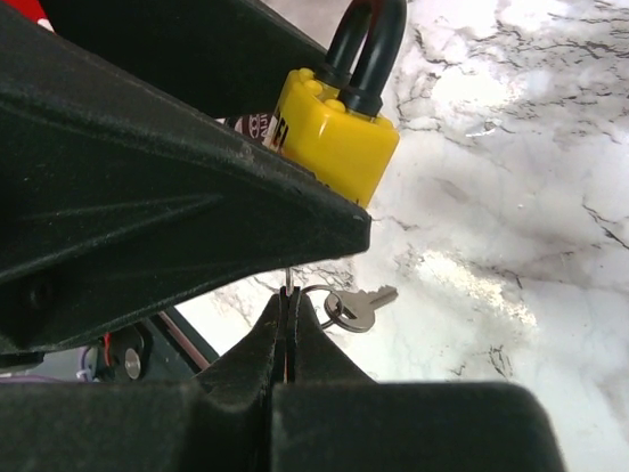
In this image, the depth of the spot at (137, 358) is roughly 42.1 centimetres.
Between the spot at (529, 356) and the spot at (155, 123), the greater distance from the camera belongs to the spot at (529, 356).
From the camera's viewpoint, the farther of the spot at (511, 23) and the spot at (117, 30) is the spot at (511, 23).
Measured in 3D, the distance from the spot at (511, 23) to the spot at (593, 122) is 5.5 centimetres.
